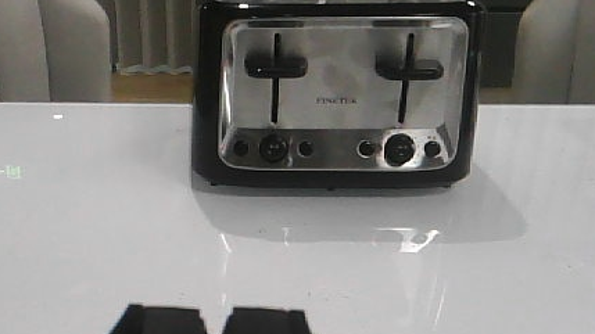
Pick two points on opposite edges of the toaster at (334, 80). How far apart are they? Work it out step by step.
Actual size ≈ 25.2 cm
Opposite edges: (194, 78), (476, 83)
Size in pixels = √((476 − 194)² + (83 − 78)²) = 282 px
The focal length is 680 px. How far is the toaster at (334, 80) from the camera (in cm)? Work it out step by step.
Distance = focal length × actual size ÷ size in pixels = 680 × 25.2 ÷ 282 = 60.8 cm
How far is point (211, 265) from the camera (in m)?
0.525
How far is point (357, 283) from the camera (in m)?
0.502
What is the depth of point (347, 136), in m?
0.627
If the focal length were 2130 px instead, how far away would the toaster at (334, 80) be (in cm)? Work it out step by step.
Distance = focal length × actual size ÷ size in pixels = 2130 × 25.2 ÷ 282 = 190.3 cm
